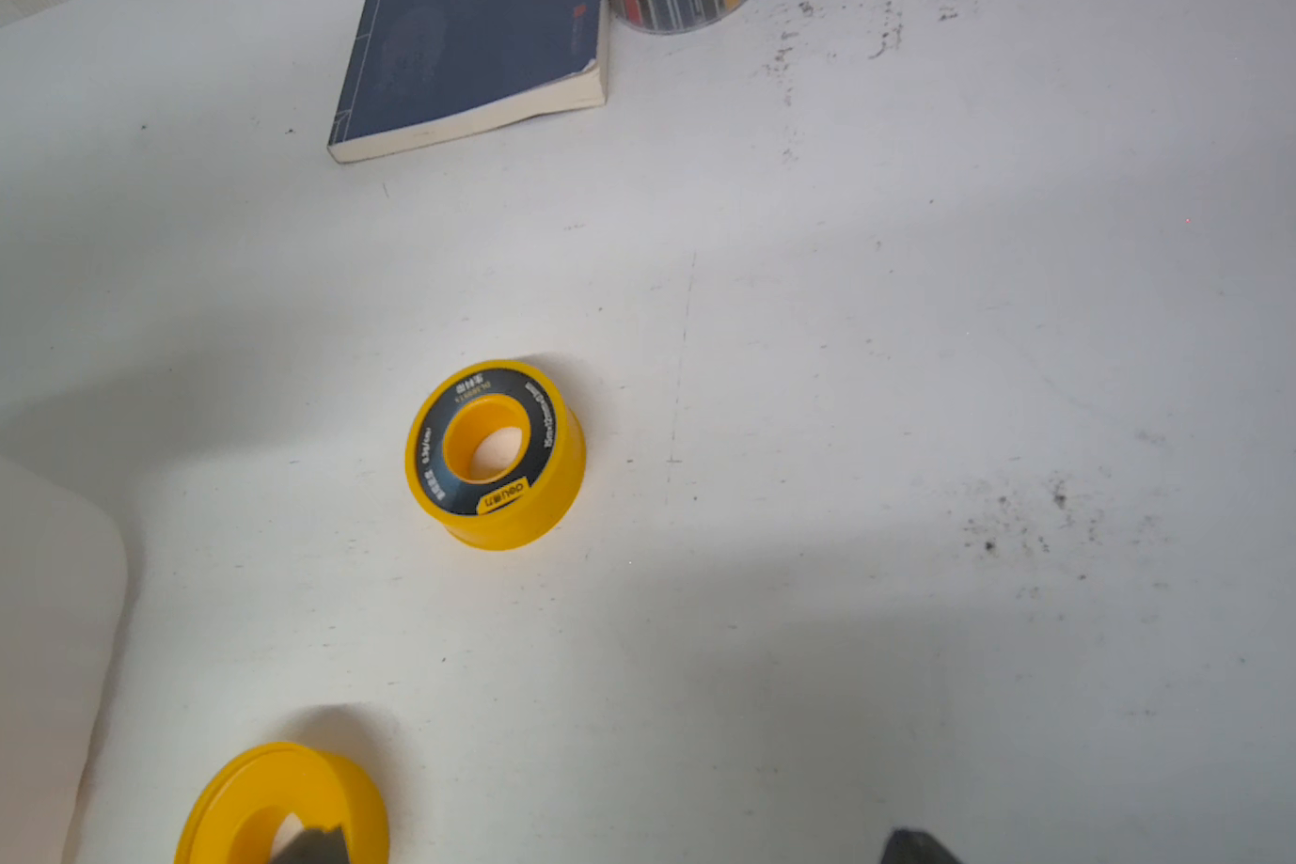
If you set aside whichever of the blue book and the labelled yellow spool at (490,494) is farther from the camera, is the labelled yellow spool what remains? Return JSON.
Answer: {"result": "yes"}
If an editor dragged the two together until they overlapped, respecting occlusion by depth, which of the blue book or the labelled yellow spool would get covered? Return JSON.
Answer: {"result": "the blue book"}
